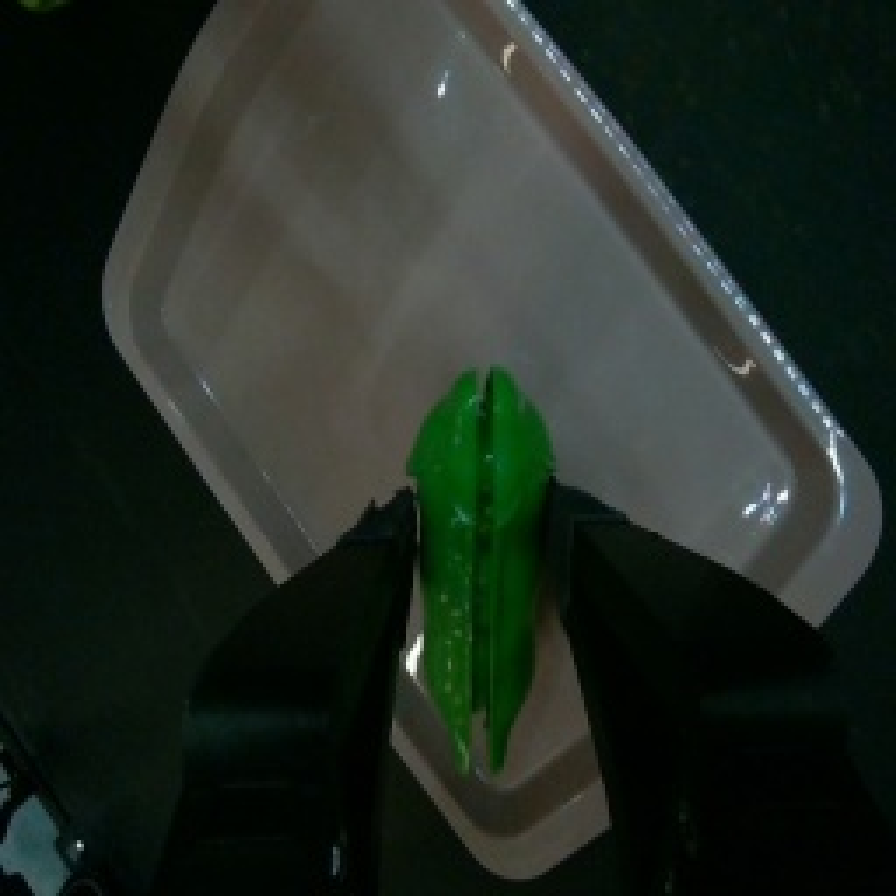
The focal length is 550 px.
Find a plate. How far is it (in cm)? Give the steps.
Location: (337, 211)
Opposite edges: (235, 520), (673, 200)
Size in pixels = √((673 - 235)² + (520 - 200)²) = 542 px
True size ≈ 16.2 cm
Distance = focal length × true size / size in pixels = 550 × 16.2 / 542 = 16.4 cm
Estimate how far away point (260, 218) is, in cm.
18.7
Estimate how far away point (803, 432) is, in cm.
14.1
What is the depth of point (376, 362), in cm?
18.0
